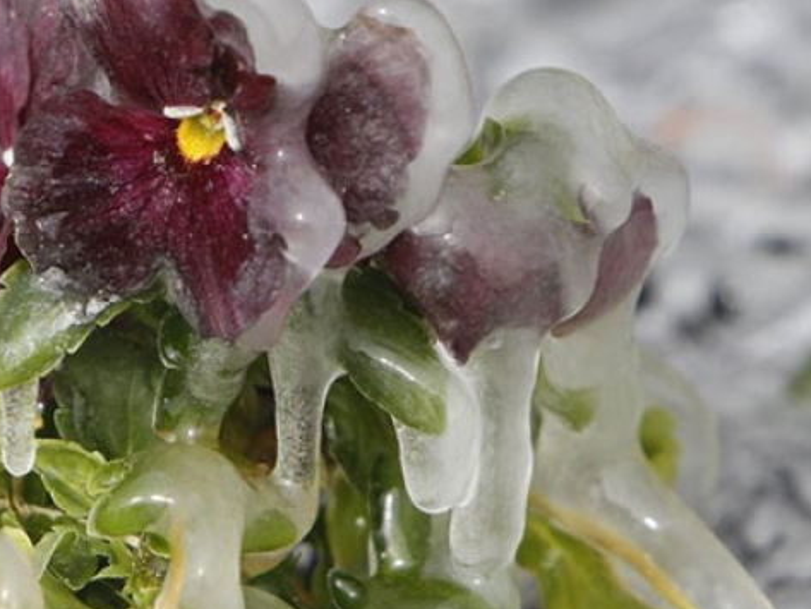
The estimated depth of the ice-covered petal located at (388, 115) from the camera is 13.5 in.
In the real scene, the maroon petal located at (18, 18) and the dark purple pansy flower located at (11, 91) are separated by 0.4 in, point to point.
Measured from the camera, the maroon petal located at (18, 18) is 14.6 in away.
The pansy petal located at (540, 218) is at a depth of 14.0 in.
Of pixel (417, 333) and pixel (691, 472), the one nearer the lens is pixel (417, 333).
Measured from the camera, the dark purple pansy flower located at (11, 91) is 14.7 in away.
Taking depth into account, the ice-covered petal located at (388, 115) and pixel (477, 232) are 0.9 in apart.
